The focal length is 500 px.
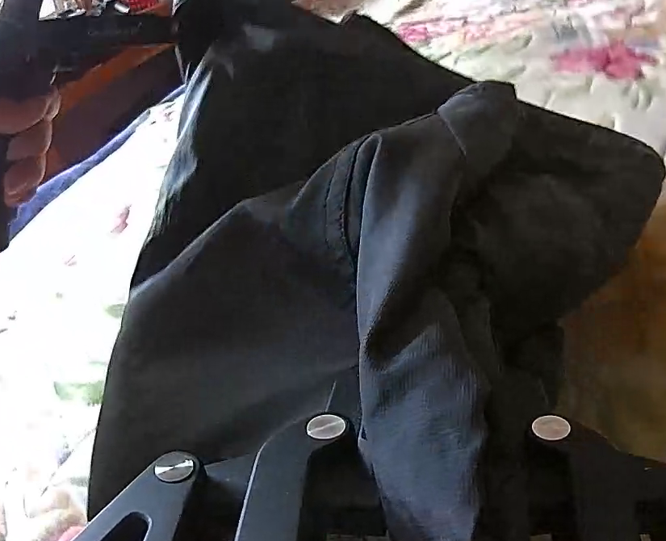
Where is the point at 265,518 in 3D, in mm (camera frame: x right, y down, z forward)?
(-11, 36, 68)

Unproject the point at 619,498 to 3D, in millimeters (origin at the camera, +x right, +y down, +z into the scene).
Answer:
(41, 37, 62)

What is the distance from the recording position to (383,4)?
4.110 ft

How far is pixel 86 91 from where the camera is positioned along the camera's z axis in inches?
54.73

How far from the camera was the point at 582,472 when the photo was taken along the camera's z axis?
6.9 centimetres

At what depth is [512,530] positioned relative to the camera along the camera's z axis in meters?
0.067

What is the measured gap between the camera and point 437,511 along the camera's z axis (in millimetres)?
71

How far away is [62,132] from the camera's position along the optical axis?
1375mm

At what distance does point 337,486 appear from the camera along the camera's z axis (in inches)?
3.22

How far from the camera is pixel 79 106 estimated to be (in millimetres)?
1394

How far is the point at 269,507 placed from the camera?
0.230ft

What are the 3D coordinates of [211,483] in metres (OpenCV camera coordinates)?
(-0.022, 0.037, 0.081)
